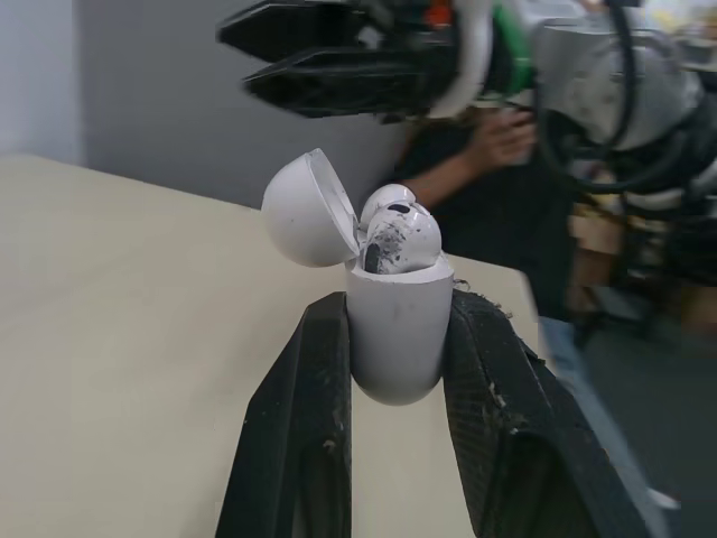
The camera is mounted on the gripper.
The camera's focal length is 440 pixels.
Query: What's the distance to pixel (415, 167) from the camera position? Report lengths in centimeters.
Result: 86.2cm
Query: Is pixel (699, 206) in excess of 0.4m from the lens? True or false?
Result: false
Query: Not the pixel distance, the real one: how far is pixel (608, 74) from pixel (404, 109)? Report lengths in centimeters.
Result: 10.9cm
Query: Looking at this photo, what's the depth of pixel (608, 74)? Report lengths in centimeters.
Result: 22.1cm
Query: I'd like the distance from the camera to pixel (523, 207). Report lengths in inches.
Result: 33.8in
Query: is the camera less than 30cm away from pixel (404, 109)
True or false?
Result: true
